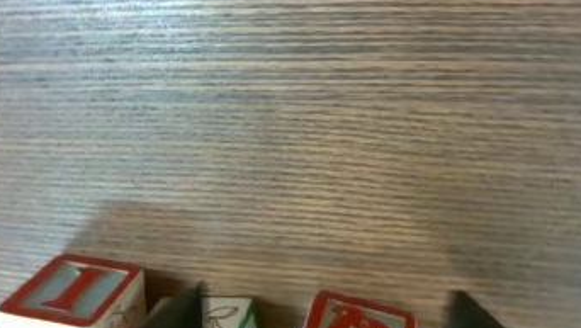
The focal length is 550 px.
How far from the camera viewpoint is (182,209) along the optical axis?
16.5 cm

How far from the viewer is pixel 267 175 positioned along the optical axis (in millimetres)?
154

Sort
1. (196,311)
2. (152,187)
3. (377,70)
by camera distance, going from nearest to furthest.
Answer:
(196,311)
(377,70)
(152,187)

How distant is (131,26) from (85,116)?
0.103 ft

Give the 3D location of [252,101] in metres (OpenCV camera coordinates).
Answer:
(-0.010, -0.017, 0.147)

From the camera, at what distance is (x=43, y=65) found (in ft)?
0.518

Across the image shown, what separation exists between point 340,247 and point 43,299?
8.5 cm

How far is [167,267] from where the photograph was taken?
0.175m

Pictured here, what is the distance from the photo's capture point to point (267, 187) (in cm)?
15.6

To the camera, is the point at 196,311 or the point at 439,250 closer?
the point at 196,311

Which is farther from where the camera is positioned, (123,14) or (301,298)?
(301,298)

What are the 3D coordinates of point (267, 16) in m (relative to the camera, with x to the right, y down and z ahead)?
(-0.006, -0.037, 0.137)

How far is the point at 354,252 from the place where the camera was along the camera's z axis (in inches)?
6.20

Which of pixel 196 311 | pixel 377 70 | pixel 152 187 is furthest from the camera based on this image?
pixel 152 187

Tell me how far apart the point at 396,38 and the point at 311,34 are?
0.070 ft

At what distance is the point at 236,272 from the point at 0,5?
3.97 inches

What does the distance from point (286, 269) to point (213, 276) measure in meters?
0.024

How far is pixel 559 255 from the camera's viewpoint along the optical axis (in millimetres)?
144

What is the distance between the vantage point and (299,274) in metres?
0.164

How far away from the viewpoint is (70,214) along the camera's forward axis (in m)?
0.176

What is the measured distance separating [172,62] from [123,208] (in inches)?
1.96

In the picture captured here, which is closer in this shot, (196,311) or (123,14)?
(196,311)

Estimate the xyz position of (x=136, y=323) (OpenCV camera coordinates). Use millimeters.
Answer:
(-47, 49, 178)
